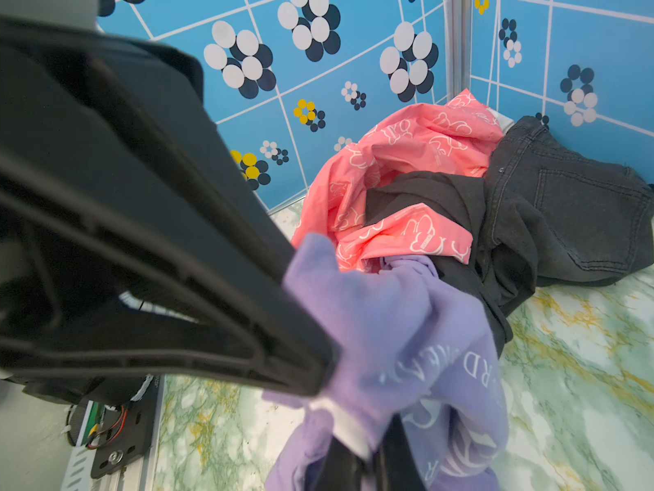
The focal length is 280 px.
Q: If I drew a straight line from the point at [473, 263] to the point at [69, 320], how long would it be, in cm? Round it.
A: 31 cm
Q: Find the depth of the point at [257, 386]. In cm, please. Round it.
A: 7 cm
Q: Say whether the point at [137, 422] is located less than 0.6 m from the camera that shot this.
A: yep
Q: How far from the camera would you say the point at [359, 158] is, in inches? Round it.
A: 14 in
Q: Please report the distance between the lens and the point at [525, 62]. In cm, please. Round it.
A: 44 cm
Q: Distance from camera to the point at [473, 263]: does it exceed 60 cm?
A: nope
